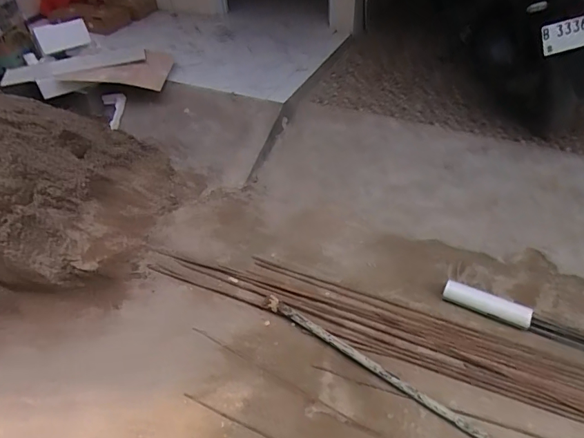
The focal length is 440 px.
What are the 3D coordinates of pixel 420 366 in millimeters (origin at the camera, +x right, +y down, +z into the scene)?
(452, 518, 1560)

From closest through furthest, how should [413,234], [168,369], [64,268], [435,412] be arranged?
[435,412], [168,369], [64,268], [413,234]

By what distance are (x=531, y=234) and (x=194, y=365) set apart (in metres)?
1.640

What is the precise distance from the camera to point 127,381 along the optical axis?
1640 millimetres

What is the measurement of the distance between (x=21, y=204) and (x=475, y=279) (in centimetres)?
195.3

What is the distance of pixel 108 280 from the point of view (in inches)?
75.82

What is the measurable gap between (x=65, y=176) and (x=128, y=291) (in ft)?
2.170

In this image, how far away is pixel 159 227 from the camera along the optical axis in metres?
2.214

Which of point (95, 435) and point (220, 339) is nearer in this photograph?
point (95, 435)

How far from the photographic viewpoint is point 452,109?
8.850ft

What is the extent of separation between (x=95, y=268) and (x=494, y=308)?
5.323 feet

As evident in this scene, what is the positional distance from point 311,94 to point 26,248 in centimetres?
185.2

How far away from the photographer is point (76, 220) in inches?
79.95

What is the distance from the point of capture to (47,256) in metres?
1.901

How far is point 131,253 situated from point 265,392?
2.981 ft

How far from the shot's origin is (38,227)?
6.397 feet

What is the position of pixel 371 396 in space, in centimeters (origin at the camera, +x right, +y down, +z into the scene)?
(26.7, 60.1, 150.2)

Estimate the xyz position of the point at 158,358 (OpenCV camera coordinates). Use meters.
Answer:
(-0.509, 0.532, 1.692)

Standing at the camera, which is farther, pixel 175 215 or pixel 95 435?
pixel 175 215

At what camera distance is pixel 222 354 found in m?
1.650

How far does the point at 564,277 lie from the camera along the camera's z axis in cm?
188.0

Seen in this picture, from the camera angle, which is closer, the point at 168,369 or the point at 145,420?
the point at 145,420

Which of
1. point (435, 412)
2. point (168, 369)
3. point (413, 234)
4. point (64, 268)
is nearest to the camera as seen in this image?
point (435, 412)
